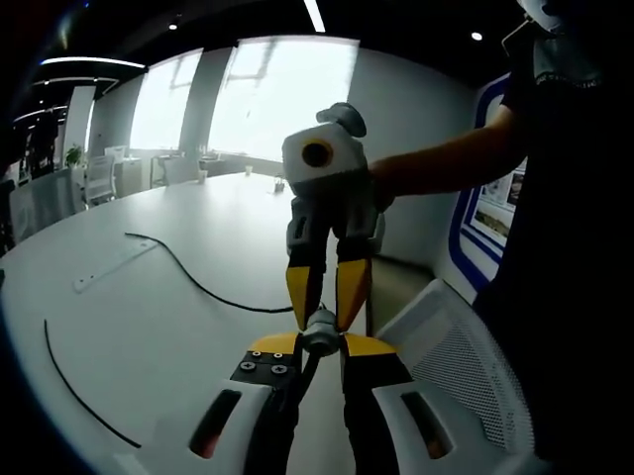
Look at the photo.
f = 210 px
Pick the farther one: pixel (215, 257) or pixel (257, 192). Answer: Pixel (257, 192)
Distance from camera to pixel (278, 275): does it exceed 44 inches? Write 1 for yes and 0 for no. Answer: 0
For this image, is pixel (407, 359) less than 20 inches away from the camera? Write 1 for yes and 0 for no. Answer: 1
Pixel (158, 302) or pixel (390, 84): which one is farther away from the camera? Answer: Pixel (390, 84)
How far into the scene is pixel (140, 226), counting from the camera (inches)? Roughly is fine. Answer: About 21 inches
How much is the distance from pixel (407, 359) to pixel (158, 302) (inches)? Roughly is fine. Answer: About 18 inches
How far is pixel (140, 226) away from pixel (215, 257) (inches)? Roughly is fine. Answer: About 14 inches
